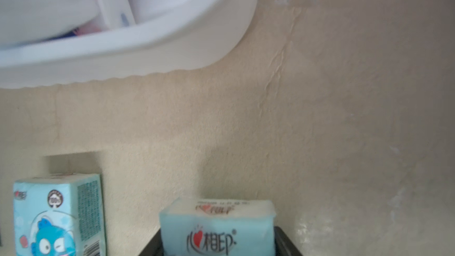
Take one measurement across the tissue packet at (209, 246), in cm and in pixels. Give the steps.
Physical size ≈ 4.9 cm
Edge pixels: (162, 246), (275, 246)
Size in pixels = 275 − 162 = 113 px
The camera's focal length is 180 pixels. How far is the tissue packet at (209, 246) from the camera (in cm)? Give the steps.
Distance from the camera = focal length × physical size ÷ size in pixels = 180 × 4.9 ÷ 113 = 7.8 cm
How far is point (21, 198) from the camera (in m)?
0.120
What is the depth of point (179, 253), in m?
0.077
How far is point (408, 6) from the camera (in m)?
0.094
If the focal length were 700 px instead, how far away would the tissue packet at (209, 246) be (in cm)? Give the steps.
Distance from the camera = focal length × physical size ÷ size in pixels = 700 × 4.9 ÷ 113 = 30.4 cm
